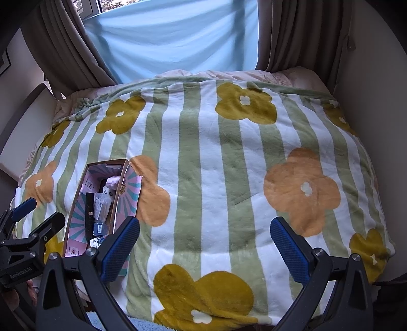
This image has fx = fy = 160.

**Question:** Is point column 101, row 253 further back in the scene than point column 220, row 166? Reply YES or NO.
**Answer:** NO

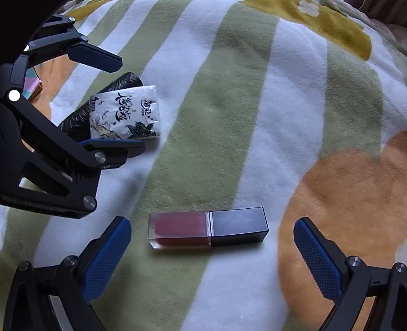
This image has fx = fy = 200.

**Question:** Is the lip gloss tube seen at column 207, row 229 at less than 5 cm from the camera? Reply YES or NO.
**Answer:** NO

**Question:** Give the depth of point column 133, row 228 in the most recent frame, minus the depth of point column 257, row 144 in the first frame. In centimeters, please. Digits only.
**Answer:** -34.5

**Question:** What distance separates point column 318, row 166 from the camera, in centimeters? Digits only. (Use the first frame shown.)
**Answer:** 42.5

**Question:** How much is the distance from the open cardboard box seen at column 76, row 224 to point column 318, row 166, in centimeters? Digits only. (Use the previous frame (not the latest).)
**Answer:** 79.6

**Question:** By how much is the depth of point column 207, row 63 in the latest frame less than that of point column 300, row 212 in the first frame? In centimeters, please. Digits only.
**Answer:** 17.7

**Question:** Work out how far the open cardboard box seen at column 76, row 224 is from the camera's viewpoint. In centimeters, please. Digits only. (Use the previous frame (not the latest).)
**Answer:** 33.3

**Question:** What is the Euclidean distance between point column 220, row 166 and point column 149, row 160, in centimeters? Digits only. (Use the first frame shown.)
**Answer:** 24.1

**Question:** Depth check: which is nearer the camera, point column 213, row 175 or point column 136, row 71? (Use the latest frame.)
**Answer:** point column 213, row 175

